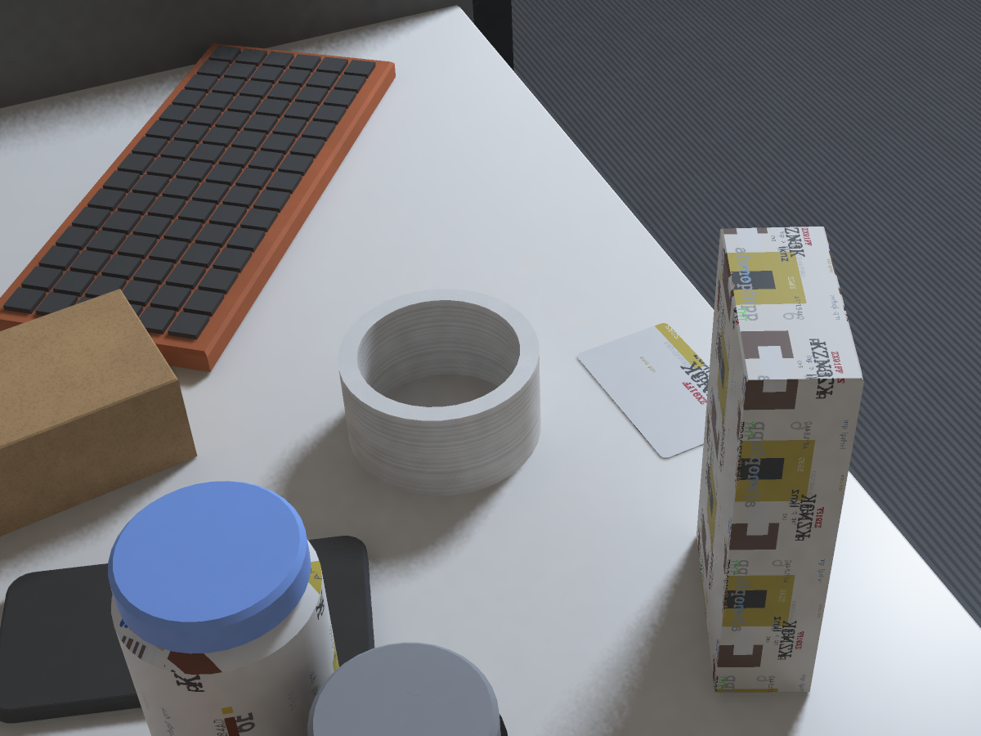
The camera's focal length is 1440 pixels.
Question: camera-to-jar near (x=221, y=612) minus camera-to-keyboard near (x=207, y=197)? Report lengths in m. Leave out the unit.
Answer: -0.383

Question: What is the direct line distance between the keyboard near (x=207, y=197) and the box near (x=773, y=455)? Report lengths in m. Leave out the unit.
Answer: 0.445

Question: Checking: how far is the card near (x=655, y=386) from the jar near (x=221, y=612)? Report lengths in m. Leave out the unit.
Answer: 0.323

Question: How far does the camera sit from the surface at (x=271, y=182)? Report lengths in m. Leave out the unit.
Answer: 0.834

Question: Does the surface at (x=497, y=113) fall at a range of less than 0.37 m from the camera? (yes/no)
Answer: no

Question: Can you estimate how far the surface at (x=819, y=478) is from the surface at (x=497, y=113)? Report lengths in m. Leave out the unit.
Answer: 0.477

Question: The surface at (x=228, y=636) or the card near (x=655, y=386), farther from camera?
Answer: card near (x=655, y=386)

